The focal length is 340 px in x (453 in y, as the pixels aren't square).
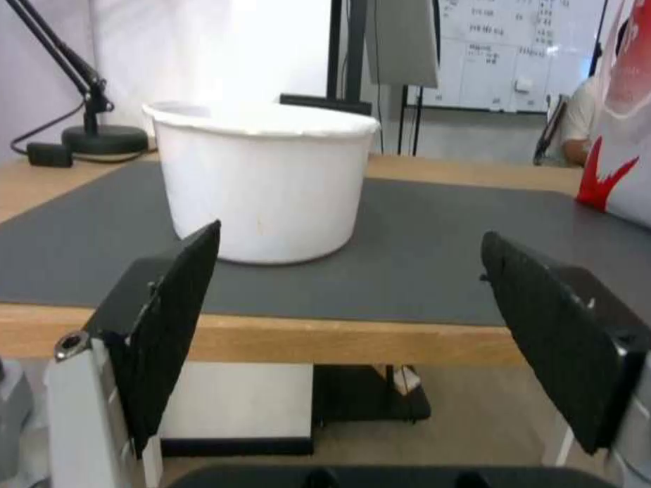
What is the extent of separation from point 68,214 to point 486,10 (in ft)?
10.336

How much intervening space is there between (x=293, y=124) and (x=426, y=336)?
0.274 meters

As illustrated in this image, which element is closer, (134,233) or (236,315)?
(236,315)

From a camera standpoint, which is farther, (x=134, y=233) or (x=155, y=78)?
(x=155, y=78)

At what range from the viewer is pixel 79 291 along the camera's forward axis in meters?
0.260

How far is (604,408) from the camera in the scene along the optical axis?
7.7 cm

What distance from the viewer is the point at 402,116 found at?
2.897 meters

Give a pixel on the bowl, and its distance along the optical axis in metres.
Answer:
[262, 181], 0.280 metres

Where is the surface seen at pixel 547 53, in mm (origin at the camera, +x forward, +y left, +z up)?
(2859, -1869, 1204)

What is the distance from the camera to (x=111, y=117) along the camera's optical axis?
0.814 metres

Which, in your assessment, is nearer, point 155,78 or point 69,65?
point 69,65

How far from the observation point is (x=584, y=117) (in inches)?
75.53

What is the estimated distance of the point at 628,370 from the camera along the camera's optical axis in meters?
0.072

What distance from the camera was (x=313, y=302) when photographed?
279 mm

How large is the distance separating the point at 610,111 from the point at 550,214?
134 mm

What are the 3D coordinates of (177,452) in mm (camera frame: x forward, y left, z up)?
(1120, 489, -516)

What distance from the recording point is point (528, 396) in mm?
1504

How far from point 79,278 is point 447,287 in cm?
31.3
